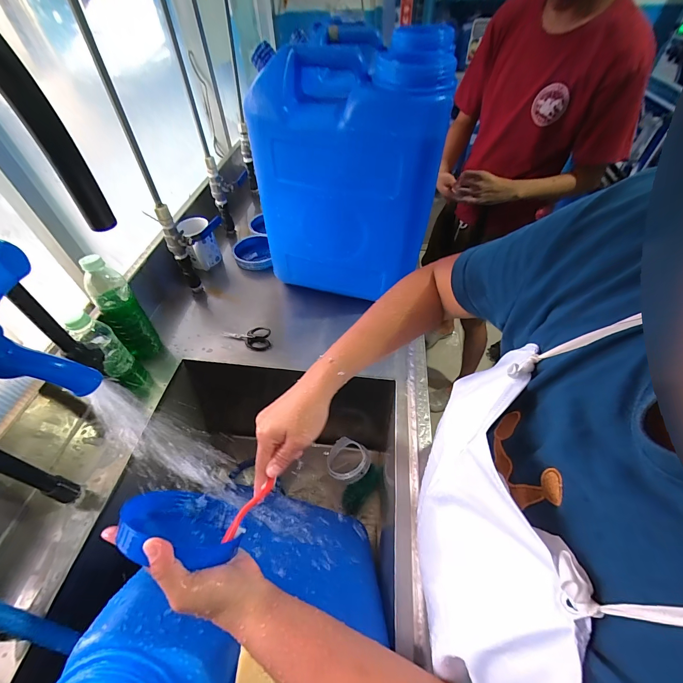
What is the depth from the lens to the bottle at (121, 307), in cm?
58.8
